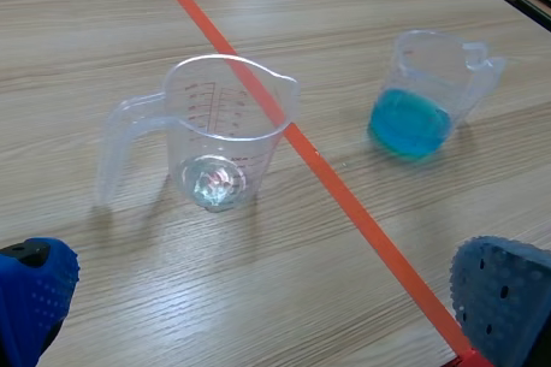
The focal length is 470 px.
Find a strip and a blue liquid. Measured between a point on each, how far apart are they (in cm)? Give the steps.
Strip: pixel (394, 259), depth ~ 37.8 cm
Blue liquid: pixel (412, 126), depth ~ 43.4 cm
Difference in the image plane ~ 12.5 cm
Depth difference = 43.4 - 37.8 = 5.6 cm
Straight-line distance = sqrt(difference in the image plane**2 + depth difference**2) = sqrt(12.5**2 + 5.6**2) = 13.7 cm
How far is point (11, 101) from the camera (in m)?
0.411
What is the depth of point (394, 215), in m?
0.408
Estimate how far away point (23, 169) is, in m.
0.368
